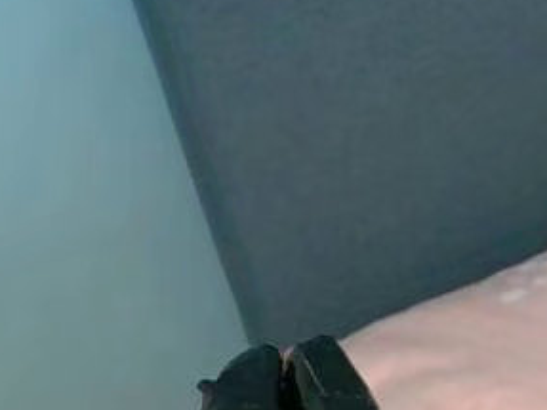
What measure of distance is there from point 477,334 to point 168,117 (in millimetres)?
264

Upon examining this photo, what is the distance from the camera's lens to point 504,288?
0.48 m

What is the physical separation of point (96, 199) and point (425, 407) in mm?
296

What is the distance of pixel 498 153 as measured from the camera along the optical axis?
56.6 centimetres

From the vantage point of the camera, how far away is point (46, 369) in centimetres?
64.2

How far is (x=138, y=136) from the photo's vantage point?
56.3 cm

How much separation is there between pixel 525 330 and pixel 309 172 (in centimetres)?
17.3

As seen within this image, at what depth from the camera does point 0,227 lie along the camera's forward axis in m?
0.56

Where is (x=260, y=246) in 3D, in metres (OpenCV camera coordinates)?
(-0.011, 0.029, 0.537)

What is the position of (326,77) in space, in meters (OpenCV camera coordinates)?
(0.031, -0.078, 0.495)

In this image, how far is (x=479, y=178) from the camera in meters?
0.57

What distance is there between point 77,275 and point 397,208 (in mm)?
252

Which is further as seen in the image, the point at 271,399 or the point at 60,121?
the point at 60,121

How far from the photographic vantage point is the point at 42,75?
1.707ft

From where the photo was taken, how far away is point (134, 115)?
21.81 inches

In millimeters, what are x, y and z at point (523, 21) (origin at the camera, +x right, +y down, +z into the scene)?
(159, -117, 529)

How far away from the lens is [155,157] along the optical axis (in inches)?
22.63

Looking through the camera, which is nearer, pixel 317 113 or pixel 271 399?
pixel 271 399

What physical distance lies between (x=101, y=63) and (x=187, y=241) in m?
0.16

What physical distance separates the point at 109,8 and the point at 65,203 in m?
0.15
